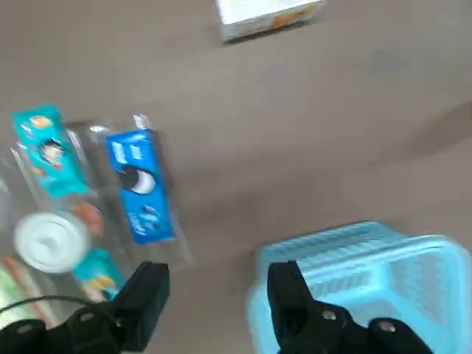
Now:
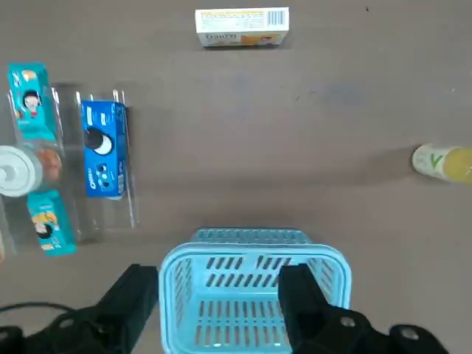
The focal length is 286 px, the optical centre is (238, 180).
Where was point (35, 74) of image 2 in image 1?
[48, 119]
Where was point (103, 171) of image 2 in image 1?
[150, 212]
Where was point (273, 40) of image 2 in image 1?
[307, 15]
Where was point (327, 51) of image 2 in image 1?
[366, 14]
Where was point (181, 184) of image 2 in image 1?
[232, 203]
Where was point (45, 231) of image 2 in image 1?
[102, 298]
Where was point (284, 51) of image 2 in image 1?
[317, 26]
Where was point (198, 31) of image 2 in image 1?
[226, 22]
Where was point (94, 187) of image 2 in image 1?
[143, 233]
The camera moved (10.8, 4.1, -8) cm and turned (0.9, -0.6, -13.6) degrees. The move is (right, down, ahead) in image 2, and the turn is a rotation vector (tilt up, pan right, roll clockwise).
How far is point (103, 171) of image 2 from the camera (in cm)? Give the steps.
In image 1: (150, 212)
Lens distortion: small
Without the rotation = (150, 212) rotated by (-0.9, 0.6, 13.6) degrees = (148, 195)
Parallax in x = 148 - 103 = 45 px
Pixels from centre = 148 - 238 = -90 px
Depth = (focal length × move right - pixels from centre × move ahead) / parallax = (286 × 10.8 - (-90) × (-8)) / 45 = (3088.8 - 720) / 45 = 2368.8 / 45 = 52.6 cm
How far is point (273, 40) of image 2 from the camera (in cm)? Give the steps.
In image 1: (307, 15)
Lens distortion: small
Without the rotation = (307, 15) rotated by (-0.9, 0.6, 13.6) degrees = (346, 41)
Parallax in x = 346 - 273 = 73 px
Pixels from centre = 346 - 238 = 108 px
Depth = (focal length × move right - pixels from centre × move ahead) / parallax = (286 × 10.8 - 108 × (-8)) / 73 = (3088.8 - (-864)) / 73 = 3952.8 / 73 = 54.1 cm
